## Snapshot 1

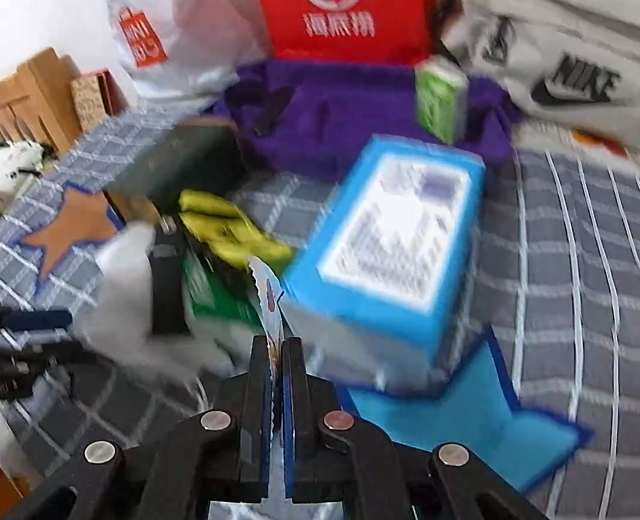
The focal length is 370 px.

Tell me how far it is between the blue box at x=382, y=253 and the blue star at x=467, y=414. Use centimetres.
10.7 centimeters
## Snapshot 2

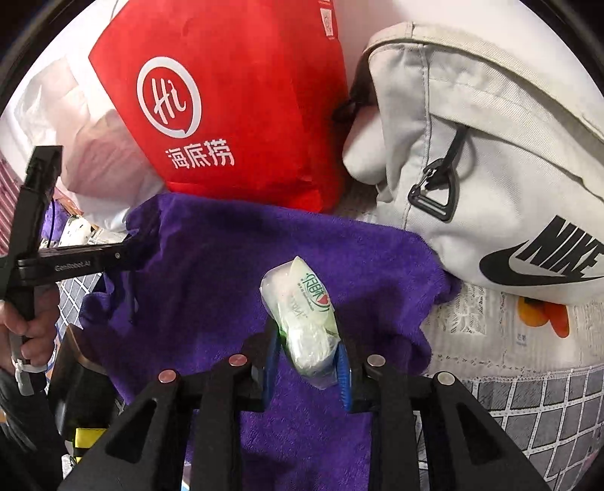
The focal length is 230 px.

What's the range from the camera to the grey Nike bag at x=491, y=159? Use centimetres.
9.2 centimeters
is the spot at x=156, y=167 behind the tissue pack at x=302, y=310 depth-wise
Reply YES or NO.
YES
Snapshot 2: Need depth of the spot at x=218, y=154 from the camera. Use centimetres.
17.6 centimeters
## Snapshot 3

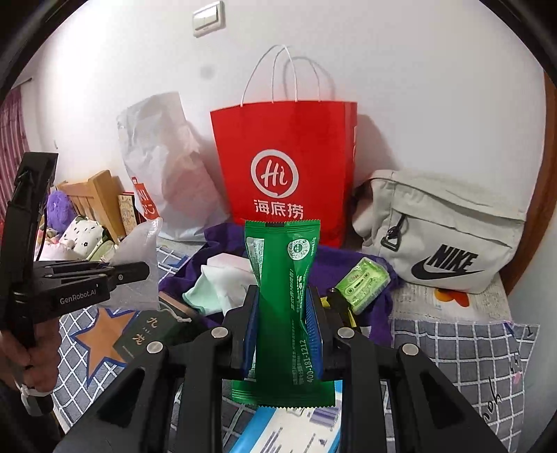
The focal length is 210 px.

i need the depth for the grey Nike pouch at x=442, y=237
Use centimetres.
26.6 centimeters
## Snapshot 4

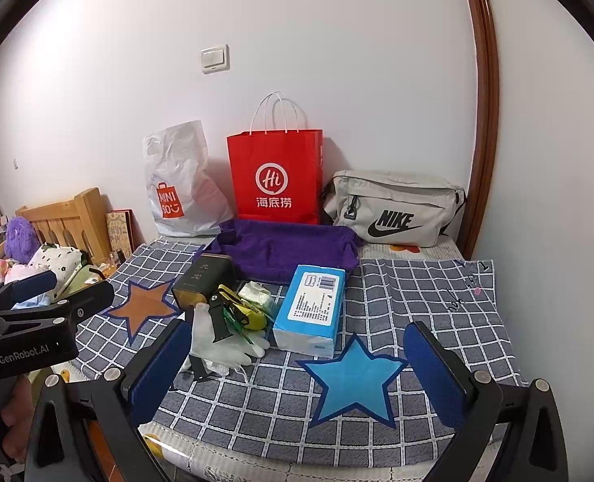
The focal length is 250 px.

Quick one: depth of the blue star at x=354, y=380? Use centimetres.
31.0 centimeters
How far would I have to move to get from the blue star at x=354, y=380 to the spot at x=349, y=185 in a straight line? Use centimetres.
46.2 centimeters
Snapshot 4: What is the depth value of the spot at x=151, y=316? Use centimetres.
42.0 centimeters
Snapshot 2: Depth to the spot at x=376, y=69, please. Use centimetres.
10.3 centimeters
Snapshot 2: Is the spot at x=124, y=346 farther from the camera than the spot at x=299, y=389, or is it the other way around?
The spot at x=124, y=346
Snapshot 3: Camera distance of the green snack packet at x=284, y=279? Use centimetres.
12.1 centimeters
